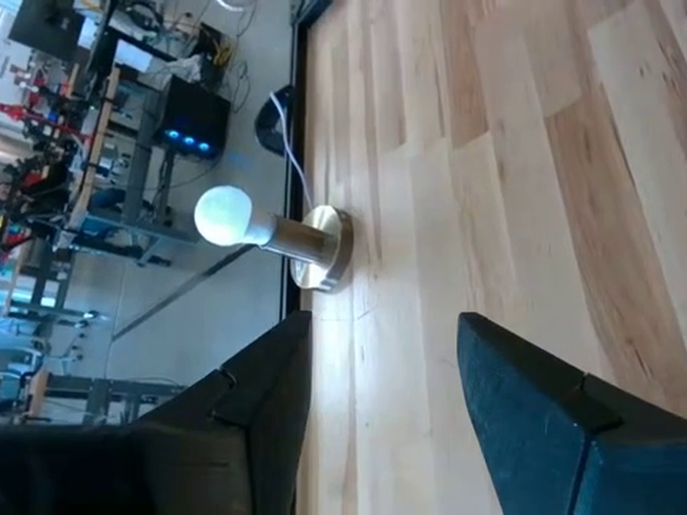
The 3D distance between pixel [480, 142] and pixel [30, 75] comes to 461 cm.
As the crow flies, pixel [193, 140] to pixel [510, 55] is 347 cm.
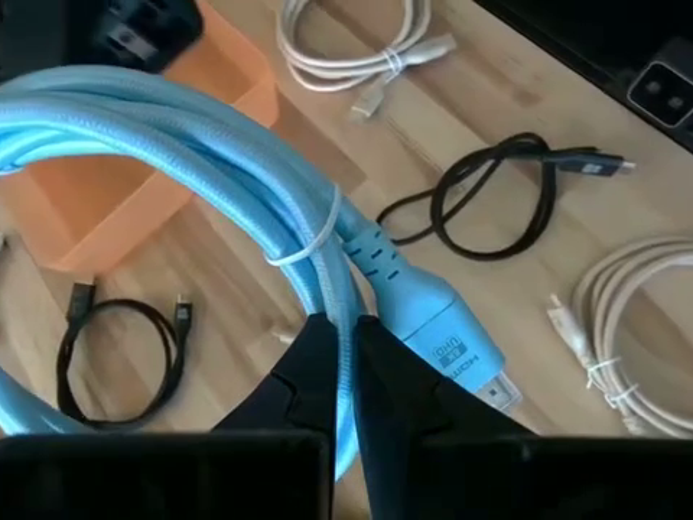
The 3D distance between pixel [230, 52] and pixel [646, 150] comes to 37 cm.
As the crow flies, pixel [377, 318] to pixel [524, 224] is 31 cm.
